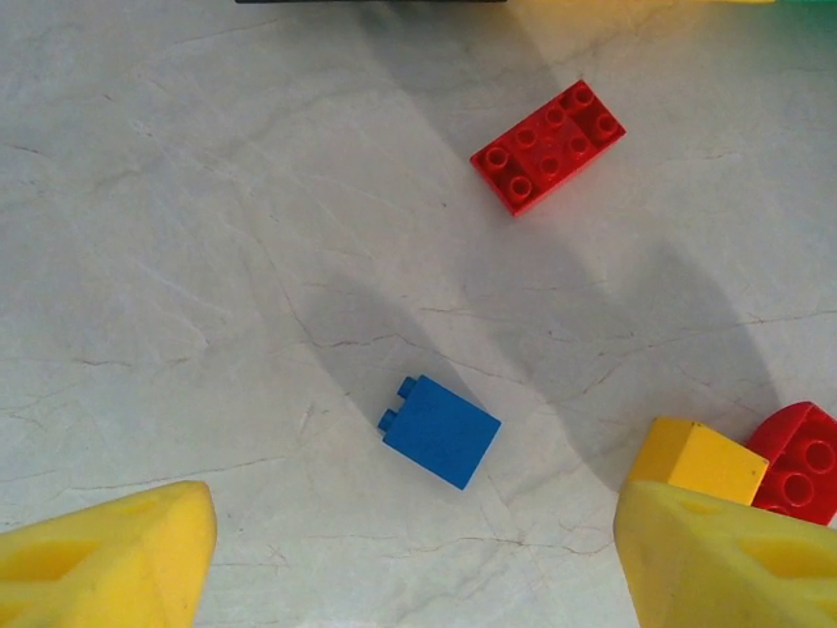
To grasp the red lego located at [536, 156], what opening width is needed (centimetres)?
3.1 centimetres
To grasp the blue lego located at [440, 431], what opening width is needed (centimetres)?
3.8 centimetres
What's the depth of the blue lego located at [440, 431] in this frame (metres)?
0.207 metres
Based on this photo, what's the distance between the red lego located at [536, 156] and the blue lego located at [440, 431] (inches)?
4.8 inches
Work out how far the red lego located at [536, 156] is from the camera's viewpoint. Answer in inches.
8.7 inches
